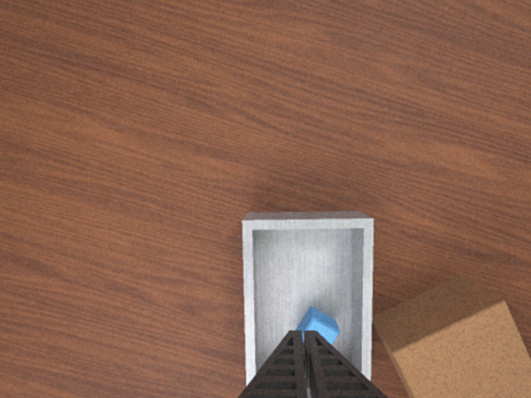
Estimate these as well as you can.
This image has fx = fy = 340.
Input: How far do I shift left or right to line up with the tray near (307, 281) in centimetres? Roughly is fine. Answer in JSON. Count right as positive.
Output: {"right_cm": 1}
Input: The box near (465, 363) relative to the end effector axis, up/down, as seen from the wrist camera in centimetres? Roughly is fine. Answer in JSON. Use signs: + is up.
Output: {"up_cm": -3}
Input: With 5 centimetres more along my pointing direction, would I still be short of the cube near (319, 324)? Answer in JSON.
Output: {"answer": true}
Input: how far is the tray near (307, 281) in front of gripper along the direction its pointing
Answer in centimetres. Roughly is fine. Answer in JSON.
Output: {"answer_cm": 9}
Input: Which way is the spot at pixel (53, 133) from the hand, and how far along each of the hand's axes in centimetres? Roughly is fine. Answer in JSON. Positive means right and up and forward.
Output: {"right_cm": -17, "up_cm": 11, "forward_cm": 8}
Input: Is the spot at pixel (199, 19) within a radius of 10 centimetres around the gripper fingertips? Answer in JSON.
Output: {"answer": false}
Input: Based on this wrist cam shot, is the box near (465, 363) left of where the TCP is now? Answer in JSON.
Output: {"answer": false}
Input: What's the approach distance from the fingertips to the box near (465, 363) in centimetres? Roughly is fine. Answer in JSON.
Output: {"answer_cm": 5}
